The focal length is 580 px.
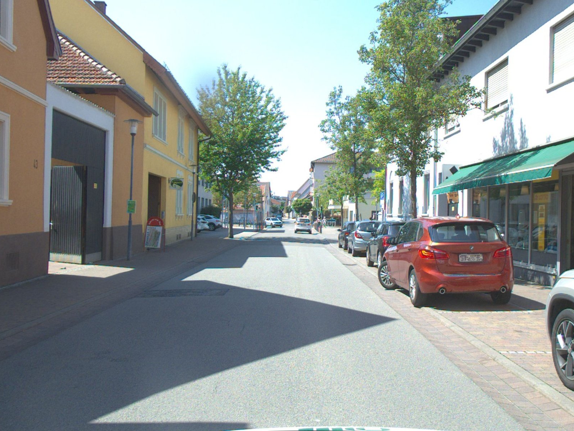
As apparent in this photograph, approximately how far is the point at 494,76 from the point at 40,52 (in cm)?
1291

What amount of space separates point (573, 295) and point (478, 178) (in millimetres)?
10077

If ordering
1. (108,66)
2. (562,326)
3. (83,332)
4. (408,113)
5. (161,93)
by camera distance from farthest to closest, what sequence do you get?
(161,93), (108,66), (408,113), (83,332), (562,326)

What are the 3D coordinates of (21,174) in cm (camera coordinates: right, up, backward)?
(-586, 86, -1309)

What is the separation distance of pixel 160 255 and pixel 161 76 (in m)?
10.1

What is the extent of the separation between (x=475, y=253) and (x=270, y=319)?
410 cm

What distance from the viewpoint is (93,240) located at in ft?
59.9

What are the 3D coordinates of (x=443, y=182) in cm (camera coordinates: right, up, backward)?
(526, 107, -1923)

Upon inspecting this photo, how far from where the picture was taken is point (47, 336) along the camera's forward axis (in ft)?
22.2

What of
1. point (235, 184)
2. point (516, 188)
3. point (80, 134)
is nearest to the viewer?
point (80, 134)

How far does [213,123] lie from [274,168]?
6104mm

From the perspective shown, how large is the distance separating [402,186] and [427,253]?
69.1 ft

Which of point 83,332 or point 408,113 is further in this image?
point 408,113

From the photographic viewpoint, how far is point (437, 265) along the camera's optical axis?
9890 mm

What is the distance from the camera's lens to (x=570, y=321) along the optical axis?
526 centimetres

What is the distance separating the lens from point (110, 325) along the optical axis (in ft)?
24.3

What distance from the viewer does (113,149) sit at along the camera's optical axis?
19.5 m

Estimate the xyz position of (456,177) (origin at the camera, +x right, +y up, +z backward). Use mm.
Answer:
(5419, 1159, -18337)

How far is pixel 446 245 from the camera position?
990cm

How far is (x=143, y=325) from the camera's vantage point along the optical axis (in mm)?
7454

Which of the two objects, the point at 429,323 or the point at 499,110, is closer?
the point at 429,323

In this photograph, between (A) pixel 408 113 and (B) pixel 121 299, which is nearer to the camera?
(B) pixel 121 299

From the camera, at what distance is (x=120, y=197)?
2037cm
